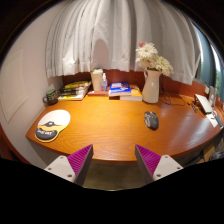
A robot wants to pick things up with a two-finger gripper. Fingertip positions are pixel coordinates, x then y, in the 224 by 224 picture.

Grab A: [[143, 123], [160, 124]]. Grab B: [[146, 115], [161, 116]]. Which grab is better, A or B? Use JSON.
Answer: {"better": "A", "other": "finger_hits_object"}

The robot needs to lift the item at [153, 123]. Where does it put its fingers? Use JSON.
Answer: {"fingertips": [[143, 123], [159, 123]]}

